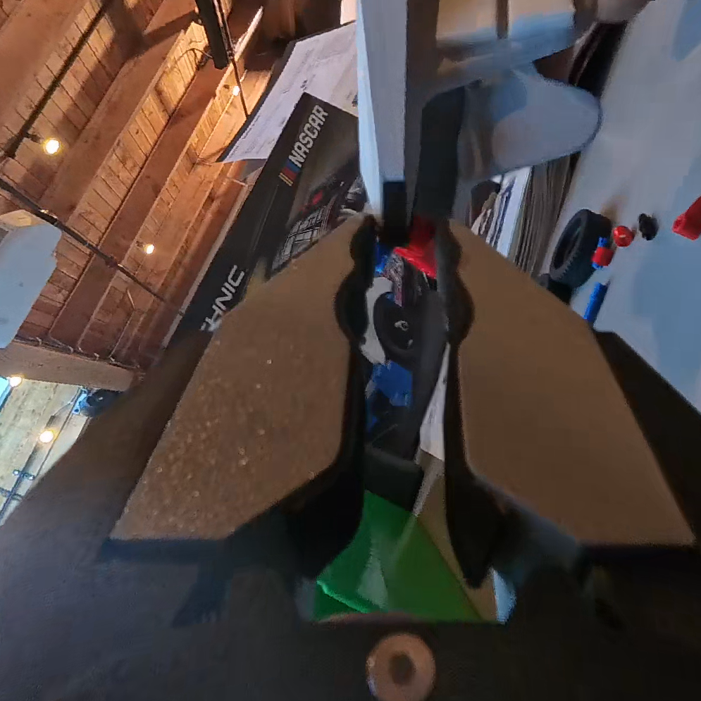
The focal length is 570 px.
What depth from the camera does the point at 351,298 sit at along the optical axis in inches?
4.11

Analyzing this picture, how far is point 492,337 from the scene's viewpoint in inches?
3.63

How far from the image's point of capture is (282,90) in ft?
3.042

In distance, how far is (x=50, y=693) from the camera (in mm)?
60

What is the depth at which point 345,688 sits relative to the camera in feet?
0.176

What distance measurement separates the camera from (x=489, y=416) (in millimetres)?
80

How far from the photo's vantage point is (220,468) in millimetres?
77
